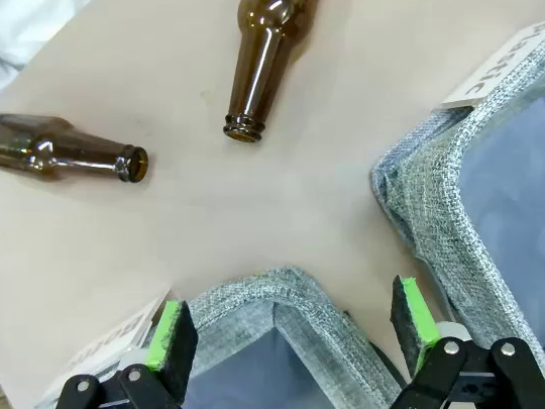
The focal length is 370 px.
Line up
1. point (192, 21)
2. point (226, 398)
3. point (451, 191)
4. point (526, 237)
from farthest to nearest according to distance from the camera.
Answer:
point (192, 21) > point (226, 398) > point (526, 237) > point (451, 191)

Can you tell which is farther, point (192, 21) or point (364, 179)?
point (192, 21)

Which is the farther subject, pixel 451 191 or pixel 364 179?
pixel 364 179

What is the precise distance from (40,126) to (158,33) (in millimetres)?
128

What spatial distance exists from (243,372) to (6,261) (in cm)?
25.7

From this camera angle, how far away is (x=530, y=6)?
0.773 feet

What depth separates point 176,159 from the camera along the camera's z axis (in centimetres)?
27.2

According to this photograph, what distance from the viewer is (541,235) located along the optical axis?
0.217m

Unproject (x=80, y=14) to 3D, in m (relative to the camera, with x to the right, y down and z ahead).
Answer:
(-0.196, -0.193, 0.303)

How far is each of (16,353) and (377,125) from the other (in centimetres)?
39.7

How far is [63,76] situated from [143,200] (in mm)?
159

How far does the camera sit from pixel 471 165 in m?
0.231

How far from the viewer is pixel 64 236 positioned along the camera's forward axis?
0.285 meters

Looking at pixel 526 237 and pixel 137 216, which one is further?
pixel 137 216

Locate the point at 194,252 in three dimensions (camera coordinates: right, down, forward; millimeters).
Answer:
(-58, 36, 264)

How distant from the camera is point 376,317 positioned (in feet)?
0.784

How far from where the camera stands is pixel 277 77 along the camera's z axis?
233mm

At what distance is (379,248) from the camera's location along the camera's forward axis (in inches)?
9.57

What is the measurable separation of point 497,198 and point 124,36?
0.334 m

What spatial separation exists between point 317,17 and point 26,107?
0.292 m

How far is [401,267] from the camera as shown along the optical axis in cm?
23.9

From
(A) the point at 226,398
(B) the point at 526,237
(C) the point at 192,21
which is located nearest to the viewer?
(B) the point at 526,237

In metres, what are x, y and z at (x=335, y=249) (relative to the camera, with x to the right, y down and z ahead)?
(0.043, 0.031, 0.248)
